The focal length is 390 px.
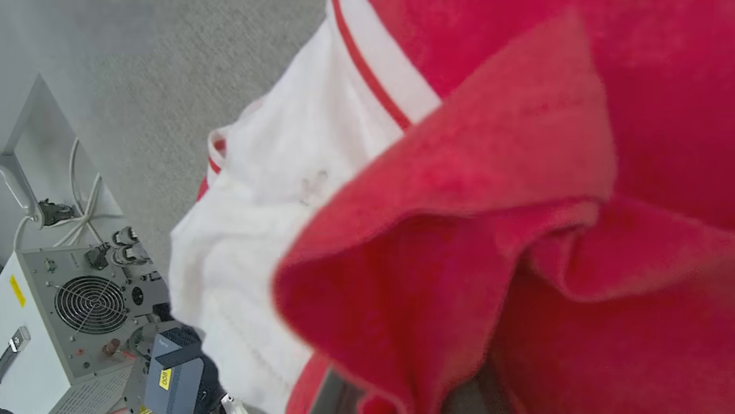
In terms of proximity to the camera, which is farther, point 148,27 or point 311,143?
point 148,27

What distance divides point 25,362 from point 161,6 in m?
0.732

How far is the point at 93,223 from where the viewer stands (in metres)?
0.786

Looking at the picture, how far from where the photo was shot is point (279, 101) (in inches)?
4.98

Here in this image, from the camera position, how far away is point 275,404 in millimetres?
131

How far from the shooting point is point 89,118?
8.99 inches

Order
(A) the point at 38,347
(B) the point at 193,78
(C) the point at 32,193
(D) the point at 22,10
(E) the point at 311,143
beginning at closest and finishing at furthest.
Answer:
(E) the point at 311,143 → (B) the point at 193,78 → (D) the point at 22,10 → (A) the point at 38,347 → (C) the point at 32,193

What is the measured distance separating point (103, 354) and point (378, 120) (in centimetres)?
71.3

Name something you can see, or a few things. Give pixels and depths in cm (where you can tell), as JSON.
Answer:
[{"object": "white fan box", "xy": [59, 325], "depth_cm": 61.1}, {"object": "red cloth", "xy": [612, 189]}]

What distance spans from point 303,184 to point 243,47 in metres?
0.064

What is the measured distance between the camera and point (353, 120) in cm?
11.4

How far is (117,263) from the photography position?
733mm

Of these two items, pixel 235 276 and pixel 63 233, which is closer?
pixel 235 276

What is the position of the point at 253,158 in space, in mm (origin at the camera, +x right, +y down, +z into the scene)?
(-36, -16, 130)

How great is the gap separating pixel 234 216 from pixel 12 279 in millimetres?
730

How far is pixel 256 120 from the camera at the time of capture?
13.1 centimetres

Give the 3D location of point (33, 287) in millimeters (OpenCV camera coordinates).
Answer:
(-513, 124, 619)

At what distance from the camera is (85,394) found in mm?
620
